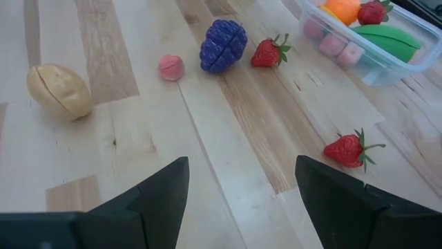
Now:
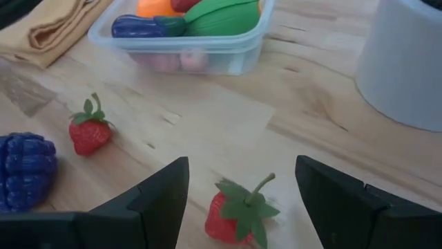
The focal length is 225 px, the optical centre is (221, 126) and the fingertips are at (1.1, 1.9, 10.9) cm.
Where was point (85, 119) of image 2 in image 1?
[278, 45]
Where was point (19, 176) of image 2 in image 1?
[230, 50]
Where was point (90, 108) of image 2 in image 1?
[280, 40]
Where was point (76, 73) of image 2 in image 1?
[253, 8]
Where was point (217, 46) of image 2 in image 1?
[382, 57]
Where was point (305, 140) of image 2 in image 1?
[396, 146]
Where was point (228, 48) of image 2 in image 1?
[389, 63]
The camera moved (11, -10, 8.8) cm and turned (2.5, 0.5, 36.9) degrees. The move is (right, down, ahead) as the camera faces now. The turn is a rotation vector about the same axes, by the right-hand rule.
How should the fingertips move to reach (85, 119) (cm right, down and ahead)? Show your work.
Match in image 1: (278, 45)
Lens distortion: small
Corrected for the turn = (278, 45) rotated by (-2.5, -0.5, -36.9) degrees = (219, 38)
Disparity in x = 219 - 85 = 134 px
Pixels from centre = 219 - 221 = -2 px
Depth = (focal length × move right - pixels from centre × move ahead) / disparity = (225 × 11 - (-2) × 8.8) / 134 = (2475 - (-17.6)) / 134 = 2492.6 / 134 = 18.6 cm
Right of the camera = (x - centre x) × depth / focal length = (85 - 221) × 18.6 / 225 = -11.2 cm
Down from the camera = (y - centre y) × depth / focal length = (119 - 126) × 18.6 / 225 = -0.6 cm
From the fingertips = (right, down, depth) - fingertips = (-11.2, -0.6, 18.6) - (1.1, 1.9, 10.9) = (-12.3, -2.5, 7.7) cm
Between the fingers? no
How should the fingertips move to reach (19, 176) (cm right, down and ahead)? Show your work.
Match in image 1: (230, 50)
Lens distortion: small
Corrected for the turn = (230, 50) rotated by (-2.5, -0.5, -36.9) degrees = (184, 70)
Disparity in x = 184 - 19 = 165 px
Pixels from centre = 184 - 221 = -37 px
Depth = (focal length × move right - pixels from centre × move ahead) / disparity = (225 × 11 - (-37) × 8.8) / 165 = (2475 - (-325.6)) / 165 = 2800.6 / 165 = 17.0 cm
Right of the camera = (x - centre x) × depth / focal length = (19 - 221) × 17.0 / 225 = -15.3 cm
Down from the camera = (y - centre y) × depth / focal length = (176 - 126) × 17.0 / 225 = 3.8 cm
From the fingertips = (right, down, depth) - fingertips = (-15.3, 3.8, 17.0) - (1.1, 1.9, 10.9) = (-16.4, 1.9, 6.1) cm
Between the fingers? no
